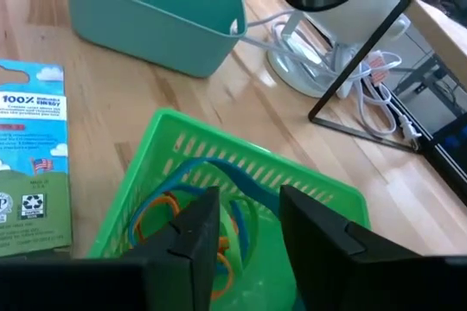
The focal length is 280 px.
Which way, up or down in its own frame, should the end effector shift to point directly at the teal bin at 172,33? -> up
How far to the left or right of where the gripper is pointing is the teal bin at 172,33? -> 5.9 cm left
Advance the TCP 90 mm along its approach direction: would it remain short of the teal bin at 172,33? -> yes
